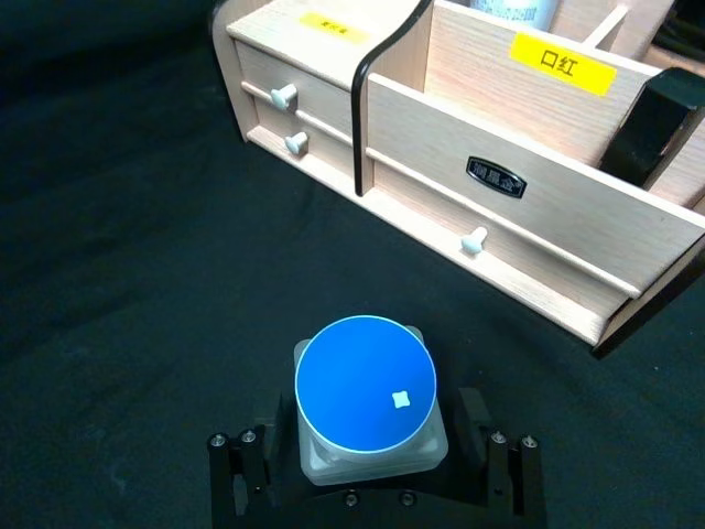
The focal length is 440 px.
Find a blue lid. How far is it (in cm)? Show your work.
Location: (366, 374)
Endpoints: (295, 384), (435, 384)
Size in pixels = 435 - 295 = 140 px
Actual size: about 5.3 cm
Depth = focal length * actual size / size in pixels = 440 * 5.3 / 140 = 16.7 cm
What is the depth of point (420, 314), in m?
0.242
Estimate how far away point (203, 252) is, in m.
0.272
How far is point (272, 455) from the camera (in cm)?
13.3
